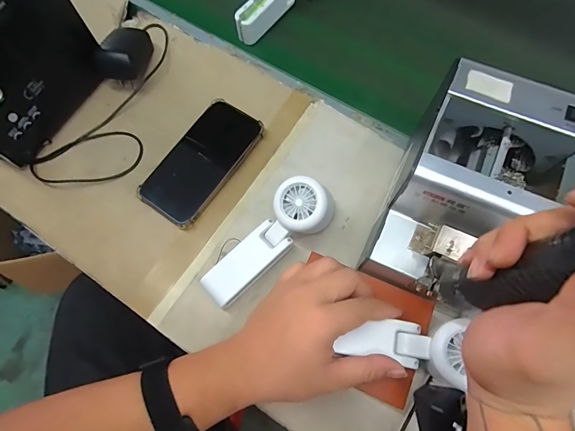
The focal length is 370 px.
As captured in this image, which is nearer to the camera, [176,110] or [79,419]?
[79,419]

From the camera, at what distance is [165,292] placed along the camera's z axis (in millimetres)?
397

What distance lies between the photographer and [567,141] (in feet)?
1.009

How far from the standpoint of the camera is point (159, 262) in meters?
0.412

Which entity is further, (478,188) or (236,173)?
(236,173)

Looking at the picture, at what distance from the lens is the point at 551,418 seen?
19.0cm

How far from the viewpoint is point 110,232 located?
424 millimetres

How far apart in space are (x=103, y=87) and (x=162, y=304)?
1.038 ft

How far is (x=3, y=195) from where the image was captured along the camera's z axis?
0.450 m

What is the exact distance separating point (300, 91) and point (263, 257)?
9.20 inches

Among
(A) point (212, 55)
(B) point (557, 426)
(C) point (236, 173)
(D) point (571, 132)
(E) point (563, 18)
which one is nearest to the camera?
(B) point (557, 426)

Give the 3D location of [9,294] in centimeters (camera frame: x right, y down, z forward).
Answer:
(-96.8, 27.8, 124.3)

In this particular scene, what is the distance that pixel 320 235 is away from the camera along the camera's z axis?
421mm

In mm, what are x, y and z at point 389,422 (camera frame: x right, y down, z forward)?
(99, 200, 349)

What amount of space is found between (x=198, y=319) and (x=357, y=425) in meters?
0.191

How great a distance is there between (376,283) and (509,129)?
0.172 m

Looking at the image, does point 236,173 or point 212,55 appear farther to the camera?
point 212,55

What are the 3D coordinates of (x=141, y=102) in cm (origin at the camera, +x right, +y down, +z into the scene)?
(-19.5, -14.9, 48.6)

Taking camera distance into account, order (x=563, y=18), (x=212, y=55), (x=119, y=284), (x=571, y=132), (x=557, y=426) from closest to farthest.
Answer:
(x=557, y=426), (x=571, y=132), (x=119, y=284), (x=212, y=55), (x=563, y=18)

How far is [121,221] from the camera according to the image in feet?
1.409

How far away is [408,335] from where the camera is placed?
32.8cm

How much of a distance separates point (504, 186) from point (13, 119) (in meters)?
0.506

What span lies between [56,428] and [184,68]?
430 mm
